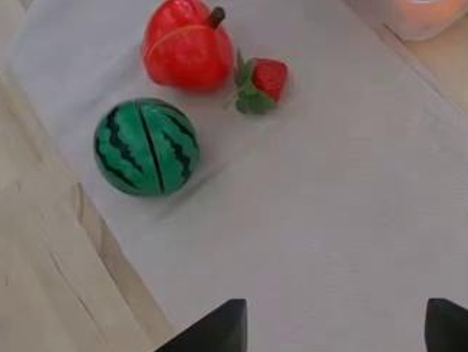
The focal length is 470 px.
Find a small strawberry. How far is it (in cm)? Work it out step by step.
Pixel: (260, 75)
Edge pixels: (253, 114), (263, 59)
Span in pixels = sqrt((263 - 253)^2 + (114 - 59)^2) = 56 px
Actual span: about 3.6 cm
Distance = focal length * actual span / span in pixels = 470 * 3.6 / 56 = 30.2 cm
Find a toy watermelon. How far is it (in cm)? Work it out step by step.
Pixel: (145, 141)
Edge pixels: (95, 147), (197, 147)
Span in pixels = 197 - 95 = 102 px
Actual span: about 5.9 cm
Distance = focal length * actual span / span in pixels = 470 * 5.9 / 102 = 27.2 cm
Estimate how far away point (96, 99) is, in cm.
34.5
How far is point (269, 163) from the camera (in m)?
0.313
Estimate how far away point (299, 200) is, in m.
0.305
